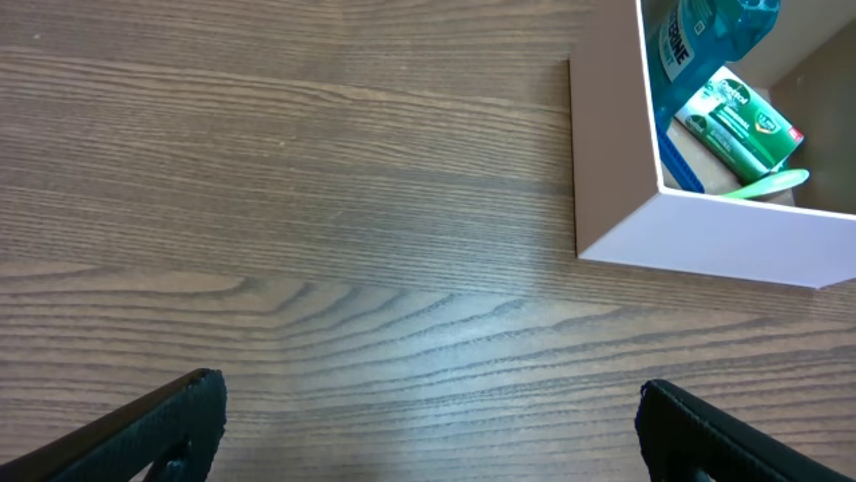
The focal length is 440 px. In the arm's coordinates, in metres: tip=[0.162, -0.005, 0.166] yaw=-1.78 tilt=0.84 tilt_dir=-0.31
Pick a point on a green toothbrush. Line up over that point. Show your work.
Green toothbrush: pixel (792, 178)
Going straight down, the gripper lands at: (392, 406)
Gap right in the picture ≈ 0.290 m
Gap up in the picture ≈ 0.159 m
Picture right, in the arm's axes = (cos(yaw), sin(yaw)) = (cos(-1.78), sin(-1.78)) = (-0.208, -0.978)
Picture up, in the arm's axes = (-sin(yaw), cos(yaw)) = (0.978, -0.208)
Move = gap right × picture right + gap up × picture up = 0.290 × (-0.208, -0.978) + 0.159 × (0.978, -0.208) = (0.095, -0.317) m
New position = tip + move = (0.162, -0.005) + (0.095, -0.317) = (0.257, -0.322) m
Distance to move = √(0.095² + (-0.317)²) = 0.331 m
Lined up already (within 0.02 m)? 0.331 ≥ 0.02, so no
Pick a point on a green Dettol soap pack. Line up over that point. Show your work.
Green Dettol soap pack: pixel (729, 118)
Going straight down, the gripper lands at: (392, 406)
Gap right in the picture ≈ 0.248 m
Gap up in the picture ≈ 0.206 m
Picture right, in the arm's axes = (cos(yaw), sin(yaw)) = (cos(-1.78), sin(-1.78)) = (-0.208, -0.978)
Picture up, in the arm's axes = (-sin(yaw), cos(yaw)) = (0.978, -0.208)
Move = gap right × picture right + gap up × picture up = 0.248 × (-0.208, -0.978) + 0.206 × (0.978, -0.208) = (0.150, -0.285) m
New position = tip + move = (0.162, -0.005) + (0.150, -0.285) = (0.312, -0.290) m
Distance to move = √(0.150² + (-0.285)²) = 0.322 m
Lined up already (within 0.02 m)? 0.322 ≥ 0.02, so no
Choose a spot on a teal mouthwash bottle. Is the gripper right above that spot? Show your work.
Teal mouthwash bottle: pixel (709, 32)
Going straight down, the gripper lands at: (392, 406)
Gap right in the picture ≈ 0.166 m
Gap up in the picture ≈ 0.195 m
Picture right, in the arm's axes = (cos(yaw), sin(yaw)) = (cos(-1.78), sin(-1.78)) = (-0.208, -0.978)
Picture up, in the arm's axes = (-sin(yaw), cos(yaw)) = (0.978, -0.208)
Move = gap right × picture right + gap up × picture up = 0.166 × (-0.208, -0.978) + 0.195 × (0.978, -0.208) = (0.156, -0.203) m
New position = tip + move = (0.162, -0.005) + (0.156, -0.203) = (0.318, -0.208) m
Distance to move = √(0.156² + (-0.203)²) = 0.256 m
Lined up (within 0.02 m)? 0.256 ≥ 0.02, so no
